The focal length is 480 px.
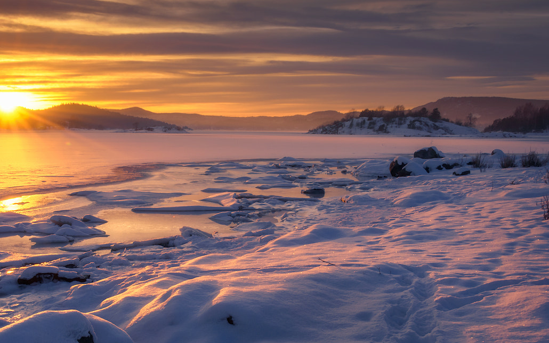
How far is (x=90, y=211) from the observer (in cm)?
1207

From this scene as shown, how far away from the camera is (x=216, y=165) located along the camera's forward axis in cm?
2728

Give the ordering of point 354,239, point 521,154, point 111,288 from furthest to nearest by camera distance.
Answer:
point 521,154 > point 354,239 > point 111,288

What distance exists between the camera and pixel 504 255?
6812 mm

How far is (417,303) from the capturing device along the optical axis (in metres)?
5.08

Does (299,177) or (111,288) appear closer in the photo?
(111,288)

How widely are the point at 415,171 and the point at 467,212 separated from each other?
10.0m

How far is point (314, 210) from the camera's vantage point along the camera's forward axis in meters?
12.7

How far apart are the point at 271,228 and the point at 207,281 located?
4770 millimetres

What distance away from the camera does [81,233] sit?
373 inches

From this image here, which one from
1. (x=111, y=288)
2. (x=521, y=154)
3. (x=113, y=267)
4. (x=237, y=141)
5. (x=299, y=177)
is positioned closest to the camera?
(x=111, y=288)

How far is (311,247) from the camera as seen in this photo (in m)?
8.11

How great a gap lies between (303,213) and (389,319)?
762cm

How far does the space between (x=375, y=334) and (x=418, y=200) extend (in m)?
9.23

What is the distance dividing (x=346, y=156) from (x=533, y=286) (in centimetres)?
3106

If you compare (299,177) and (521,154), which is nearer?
(299,177)

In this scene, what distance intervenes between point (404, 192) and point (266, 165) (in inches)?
549

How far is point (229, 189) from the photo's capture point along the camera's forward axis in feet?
56.3

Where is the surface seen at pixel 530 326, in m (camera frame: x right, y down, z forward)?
(2.18, 1.37, 4.32)

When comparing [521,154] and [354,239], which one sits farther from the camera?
[521,154]

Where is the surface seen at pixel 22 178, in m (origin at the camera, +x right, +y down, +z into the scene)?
(-10.35, 0.28, 18.42)

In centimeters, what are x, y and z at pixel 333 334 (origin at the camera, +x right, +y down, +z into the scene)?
(53, 152, 437)

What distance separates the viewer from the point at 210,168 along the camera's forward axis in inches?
992
